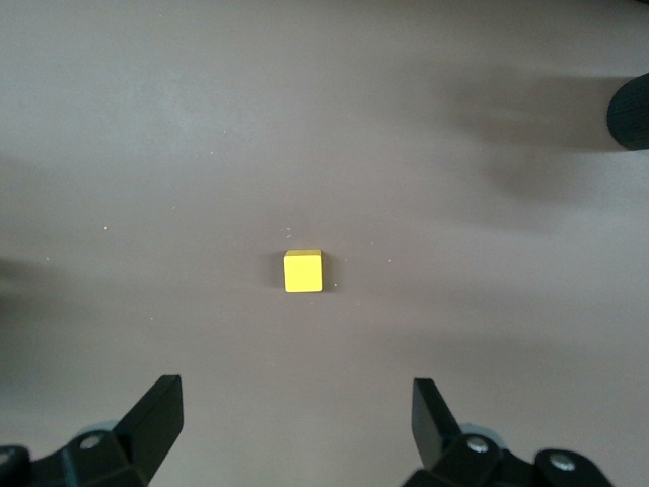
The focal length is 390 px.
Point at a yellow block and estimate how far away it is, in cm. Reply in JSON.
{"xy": [302, 264], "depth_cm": 51.4}
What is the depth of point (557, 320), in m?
0.569
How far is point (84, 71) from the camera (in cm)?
53.2
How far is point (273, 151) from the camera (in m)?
0.542
